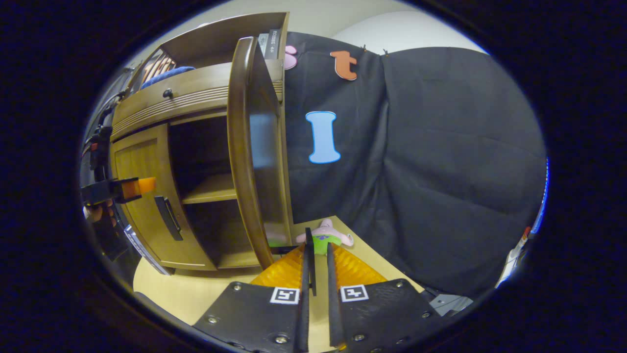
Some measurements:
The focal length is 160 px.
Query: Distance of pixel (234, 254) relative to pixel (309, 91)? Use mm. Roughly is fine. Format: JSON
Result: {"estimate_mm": 889}
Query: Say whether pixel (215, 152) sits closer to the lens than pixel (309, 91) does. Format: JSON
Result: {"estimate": true}
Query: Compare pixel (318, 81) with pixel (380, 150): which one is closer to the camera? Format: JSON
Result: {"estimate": "pixel (318, 81)"}
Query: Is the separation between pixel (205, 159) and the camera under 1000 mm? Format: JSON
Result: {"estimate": true}
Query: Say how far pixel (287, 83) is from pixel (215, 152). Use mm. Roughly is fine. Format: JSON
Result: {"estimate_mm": 522}
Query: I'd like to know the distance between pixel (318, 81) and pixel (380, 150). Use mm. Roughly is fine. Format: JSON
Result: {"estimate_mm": 589}
